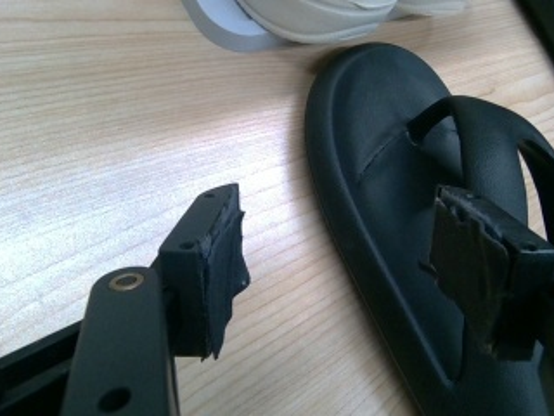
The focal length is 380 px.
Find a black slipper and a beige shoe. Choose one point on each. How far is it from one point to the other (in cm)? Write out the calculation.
Black slipper: at (385, 151), depth ≈ 19.2 cm
Beige shoe: at (305, 21), depth ≈ 17.6 cm
Gap in the image plane ≈ 7.2 cm
Depth gap = 19.2 - 17.6 = 1.6 cm
Straight-line distance = sqrt(gap in the image plane^2 + depth gap^2) = sqrt(7.2^2 + 1.6^2) = 7.4 cm
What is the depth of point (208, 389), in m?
0.14
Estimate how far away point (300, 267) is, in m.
0.17
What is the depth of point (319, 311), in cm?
16.7
